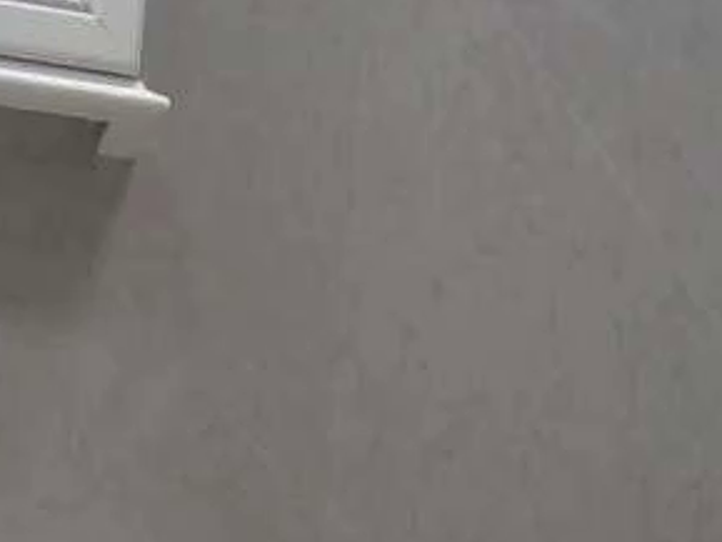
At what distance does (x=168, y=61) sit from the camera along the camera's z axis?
727 millimetres

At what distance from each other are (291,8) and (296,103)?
7.2 centimetres

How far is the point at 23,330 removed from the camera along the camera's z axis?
26.18 inches

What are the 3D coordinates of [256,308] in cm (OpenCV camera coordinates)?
(-7.9, 2.8, 73.1)

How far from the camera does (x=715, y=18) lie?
2.974ft

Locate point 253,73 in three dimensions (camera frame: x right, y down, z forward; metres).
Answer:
(-0.083, -0.146, 0.750)

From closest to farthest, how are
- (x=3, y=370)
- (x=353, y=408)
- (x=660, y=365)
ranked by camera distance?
(x=3, y=370)
(x=353, y=408)
(x=660, y=365)

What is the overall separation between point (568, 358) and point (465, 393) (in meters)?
0.094

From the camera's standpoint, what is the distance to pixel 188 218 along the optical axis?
72.0 cm

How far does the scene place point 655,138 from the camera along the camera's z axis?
2.865ft

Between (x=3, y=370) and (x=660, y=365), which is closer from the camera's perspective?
(x=3, y=370)

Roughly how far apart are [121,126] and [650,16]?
0.473m

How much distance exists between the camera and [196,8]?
739mm

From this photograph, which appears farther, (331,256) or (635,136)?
(635,136)

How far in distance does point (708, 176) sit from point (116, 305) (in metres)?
0.511

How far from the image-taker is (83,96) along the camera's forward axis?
58.8 centimetres

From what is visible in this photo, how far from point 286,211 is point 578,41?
0.288 metres

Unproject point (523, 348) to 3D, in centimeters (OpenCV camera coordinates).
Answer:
(12.6, 6.4, 80.9)

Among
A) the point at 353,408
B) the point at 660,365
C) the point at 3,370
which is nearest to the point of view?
the point at 3,370

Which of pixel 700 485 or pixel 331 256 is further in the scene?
pixel 700 485

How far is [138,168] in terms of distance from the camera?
0.710m

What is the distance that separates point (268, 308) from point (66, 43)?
24.6 cm

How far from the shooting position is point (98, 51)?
1.954 feet
